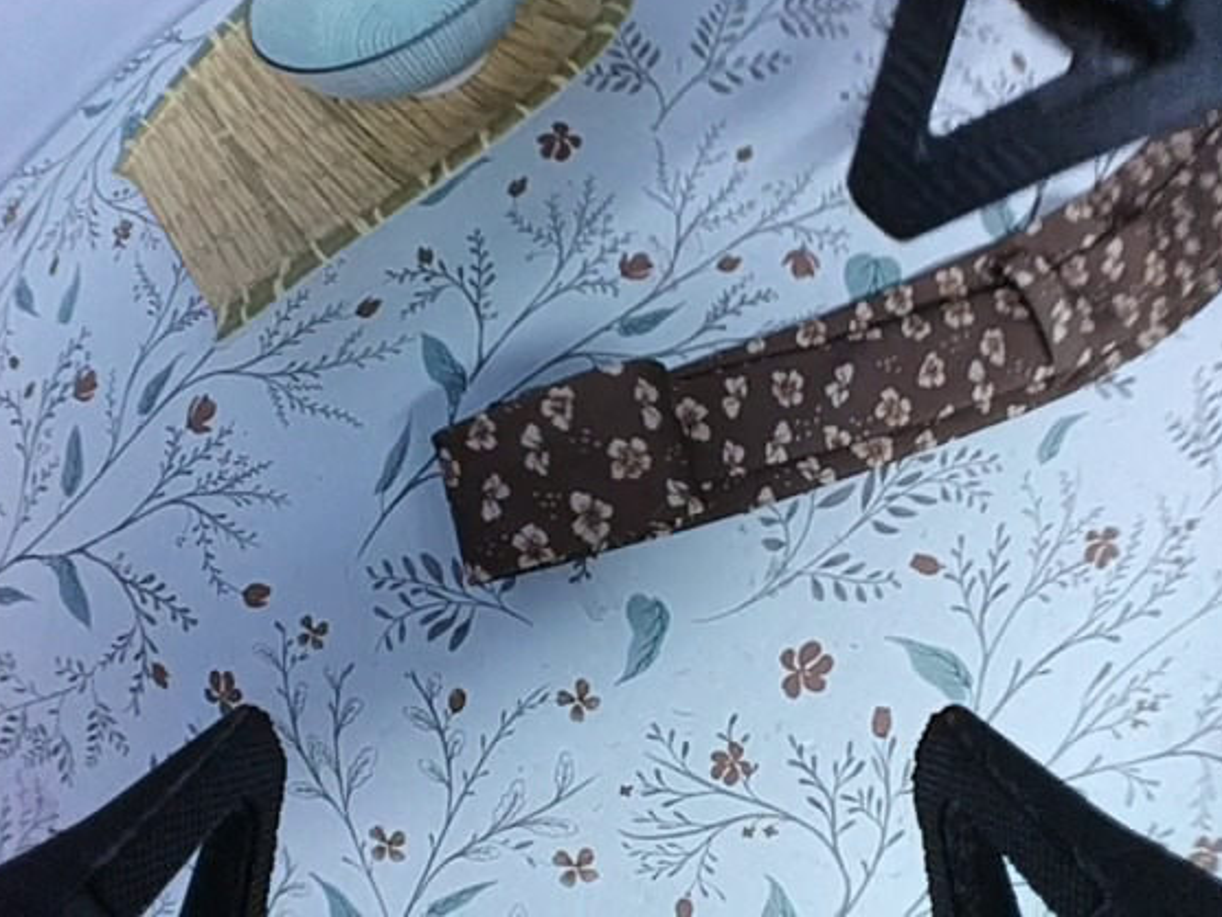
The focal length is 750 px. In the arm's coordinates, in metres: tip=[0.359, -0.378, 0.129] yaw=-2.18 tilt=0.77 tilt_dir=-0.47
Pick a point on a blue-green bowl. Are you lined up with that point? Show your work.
Blue-green bowl: pixel (387, 1)
Where the gripper would land if lowered vertically: (656, 682)
Gap right in the image ≈ -0.100 m
Gap up in the image ≈ 0.252 m
Image right, in the arm's axes = (cos(yaw), sin(yaw)) = (cos(-2.18), sin(-2.18)) = (-0.572, -0.820)
Image up, in the arm's axes = (-sin(yaw), cos(yaw)) = (0.820, -0.572)
Move = gap right · image right + gap up · image up = -0.100 · (-0.572, -0.820) + 0.252 · (0.820, -0.572) = (0.264, -0.062) m
Goal = tip + move = (0.359, -0.378) + (0.264, -0.062) = (0.623, -0.440) m
Length of the move = √(0.264² + (-0.062)²) = 0.271 m
Lined up (within 0.02 m)? 0.271 ≥ 0.02, so no
